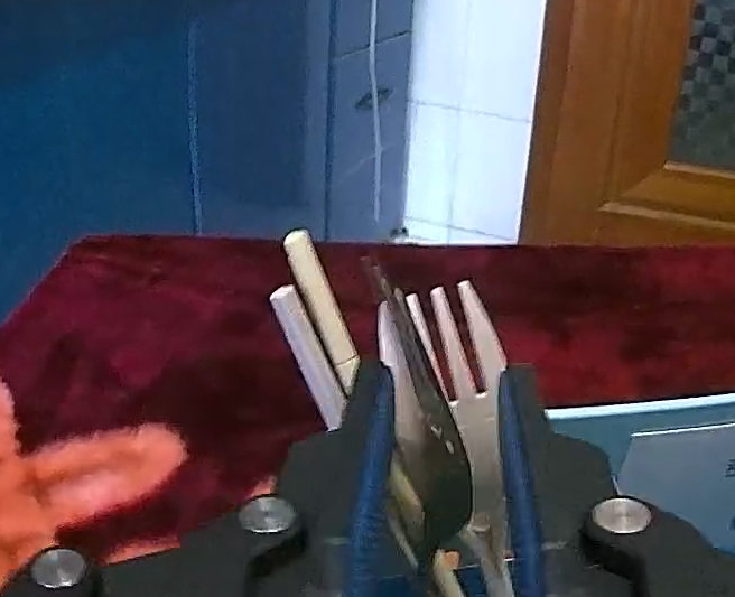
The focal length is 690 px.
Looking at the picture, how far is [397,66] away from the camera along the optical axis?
1408 millimetres

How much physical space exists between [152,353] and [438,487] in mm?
233

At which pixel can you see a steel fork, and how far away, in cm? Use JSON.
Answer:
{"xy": [429, 446], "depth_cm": 12.8}

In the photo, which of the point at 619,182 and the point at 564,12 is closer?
the point at 564,12

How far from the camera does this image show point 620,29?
119.2cm

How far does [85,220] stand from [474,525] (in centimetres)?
70.1

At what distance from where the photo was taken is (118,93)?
714 millimetres

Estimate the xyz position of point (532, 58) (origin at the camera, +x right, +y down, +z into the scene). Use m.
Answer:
(0.346, -0.506, 1.375)

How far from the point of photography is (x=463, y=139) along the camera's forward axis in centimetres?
153.8

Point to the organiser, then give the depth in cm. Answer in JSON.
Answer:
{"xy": [704, 446], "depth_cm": 15.0}

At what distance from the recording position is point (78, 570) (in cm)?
7.7

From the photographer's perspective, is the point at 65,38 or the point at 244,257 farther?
the point at 65,38

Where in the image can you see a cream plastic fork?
(474, 334)

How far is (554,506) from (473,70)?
4.830 feet

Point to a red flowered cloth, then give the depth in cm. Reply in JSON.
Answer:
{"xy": [43, 446], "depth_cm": 26.7}

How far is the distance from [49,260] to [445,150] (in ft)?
3.493

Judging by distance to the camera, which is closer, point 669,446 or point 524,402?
point 524,402

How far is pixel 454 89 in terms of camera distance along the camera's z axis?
4.868 feet

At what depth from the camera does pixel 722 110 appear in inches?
47.78

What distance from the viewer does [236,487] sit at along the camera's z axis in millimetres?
261

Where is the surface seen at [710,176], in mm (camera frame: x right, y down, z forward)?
(700, -238, 1277)
